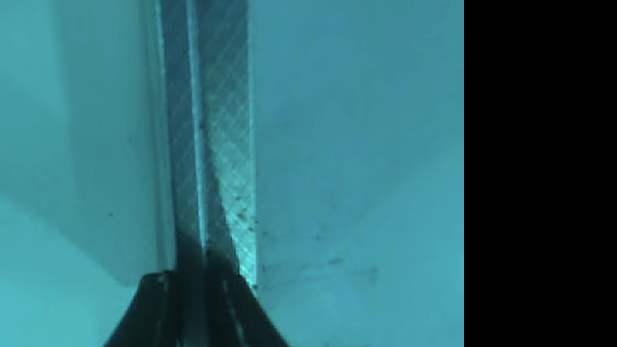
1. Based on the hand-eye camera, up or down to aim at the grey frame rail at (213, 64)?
up
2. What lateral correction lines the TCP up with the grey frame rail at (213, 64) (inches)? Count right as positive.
0.1
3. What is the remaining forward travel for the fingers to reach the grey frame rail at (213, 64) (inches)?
0.2
